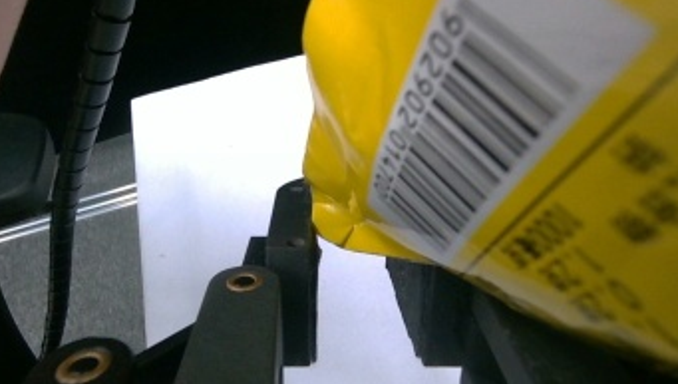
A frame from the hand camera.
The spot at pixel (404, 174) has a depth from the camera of 8 cm.
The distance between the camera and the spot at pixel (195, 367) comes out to 6 cm.
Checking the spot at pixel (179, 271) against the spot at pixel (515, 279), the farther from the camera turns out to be the spot at pixel (179, 271).
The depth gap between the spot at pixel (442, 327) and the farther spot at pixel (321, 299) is 15 cm.
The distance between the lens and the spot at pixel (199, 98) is 35 cm.
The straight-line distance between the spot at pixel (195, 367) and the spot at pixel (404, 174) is 5 cm.
